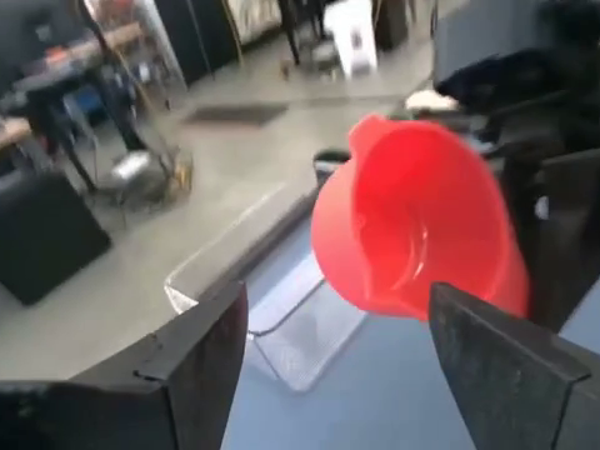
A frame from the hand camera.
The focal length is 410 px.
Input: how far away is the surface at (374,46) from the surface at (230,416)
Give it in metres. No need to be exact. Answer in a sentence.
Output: The actual distance between the surface at (230,416) and the surface at (374,46) is close to 4.4 m.
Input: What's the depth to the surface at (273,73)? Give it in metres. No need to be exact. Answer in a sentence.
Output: The distance between the lens and the surface at (273,73) is 5.4 m.
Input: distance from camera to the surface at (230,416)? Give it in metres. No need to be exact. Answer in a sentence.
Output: The surface at (230,416) appears at a camera distance of 0.4 m.
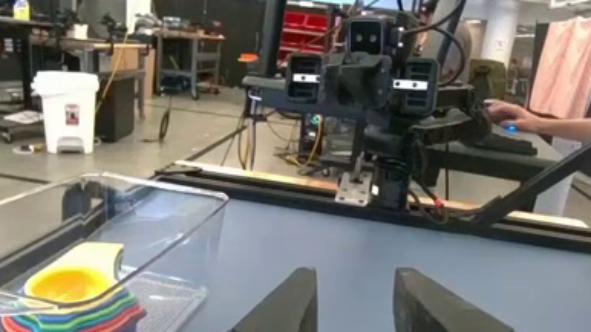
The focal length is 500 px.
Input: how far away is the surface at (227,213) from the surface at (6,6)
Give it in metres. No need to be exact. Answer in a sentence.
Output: The actual distance between the surface at (6,6) and the surface at (227,213) is close to 4.7 m.
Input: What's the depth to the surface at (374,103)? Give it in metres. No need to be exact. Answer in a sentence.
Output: The distance between the lens and the surface at (374,103) is 0.6 m.
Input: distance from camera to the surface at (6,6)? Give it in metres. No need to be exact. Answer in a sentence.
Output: The surface at (6,6) appears at a camera distance of 4.5 m.
